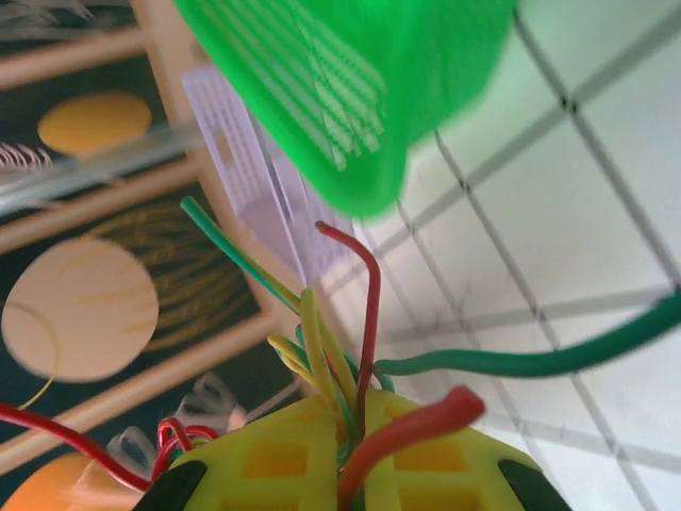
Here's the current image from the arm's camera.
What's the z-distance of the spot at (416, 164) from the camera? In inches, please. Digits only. 13.1
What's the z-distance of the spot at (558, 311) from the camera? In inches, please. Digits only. 10.4
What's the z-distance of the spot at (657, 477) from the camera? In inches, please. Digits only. 9.9
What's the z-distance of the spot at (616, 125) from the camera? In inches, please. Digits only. 7.2
